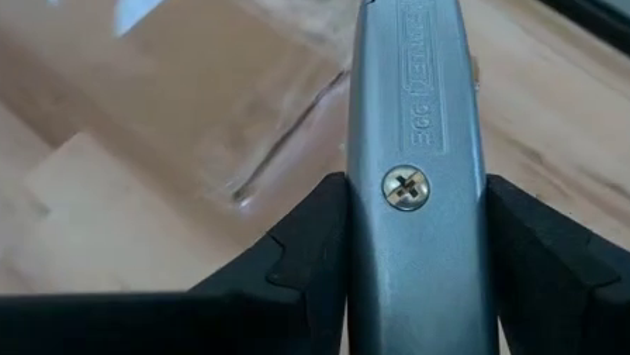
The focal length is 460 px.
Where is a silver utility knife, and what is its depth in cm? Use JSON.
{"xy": [423, 317], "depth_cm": 8.0}
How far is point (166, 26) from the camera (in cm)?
23.0
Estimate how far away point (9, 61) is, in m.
0.305
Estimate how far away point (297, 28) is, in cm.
23.7
